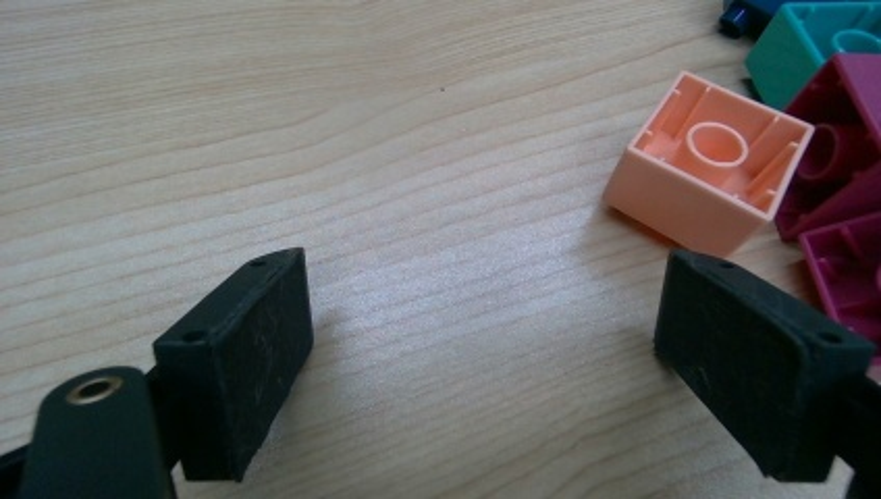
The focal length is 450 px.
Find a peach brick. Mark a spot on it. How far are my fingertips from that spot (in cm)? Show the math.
Where the fingertips would meet: at (479, 280), depth ≈ 11.4 cm
Peach brick: at (707, 165), depth ≈ 9.8 cm
Ahead = object depth - fingertip depth = 9.8 - 11.4 = -1.6 cm
Right of the fingertips ≈ 4.9 cm
Down from the fingertips ≈ -2.6 cm
Distance = √(ahead² + right² + down²) = √((-1.6)² + 4.9² + (-2.6)²) = 5.8 cm
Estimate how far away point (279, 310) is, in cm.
7.7
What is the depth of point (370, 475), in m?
0.09
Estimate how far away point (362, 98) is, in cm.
13.9
